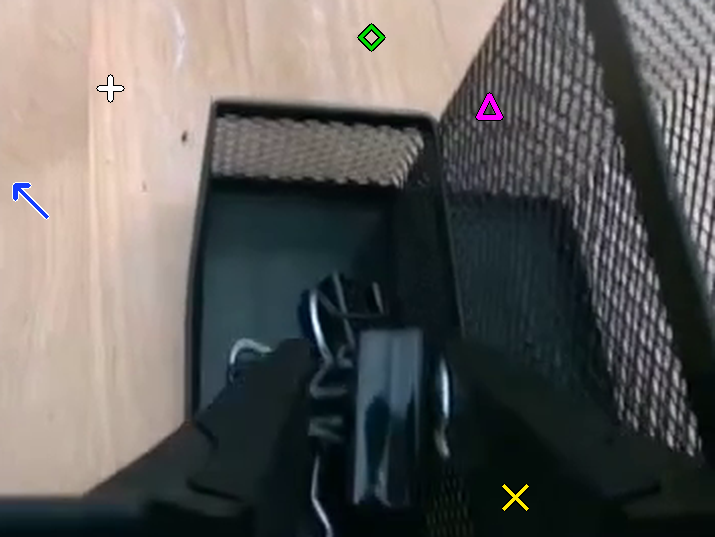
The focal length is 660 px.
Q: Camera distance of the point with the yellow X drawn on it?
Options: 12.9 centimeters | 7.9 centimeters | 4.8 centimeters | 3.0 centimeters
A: 7.9 centimeters
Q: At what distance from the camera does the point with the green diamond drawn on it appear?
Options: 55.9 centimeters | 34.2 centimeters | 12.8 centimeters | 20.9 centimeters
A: 20.9 centimeters
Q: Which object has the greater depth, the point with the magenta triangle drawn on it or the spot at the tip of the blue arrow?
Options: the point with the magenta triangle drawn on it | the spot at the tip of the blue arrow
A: the spot at the tip of the blue arrow
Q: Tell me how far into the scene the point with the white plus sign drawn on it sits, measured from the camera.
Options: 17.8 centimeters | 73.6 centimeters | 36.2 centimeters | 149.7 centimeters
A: 17.8 centimeters
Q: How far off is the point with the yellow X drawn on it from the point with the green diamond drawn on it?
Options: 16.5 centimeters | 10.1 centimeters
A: 16.5 centimeters
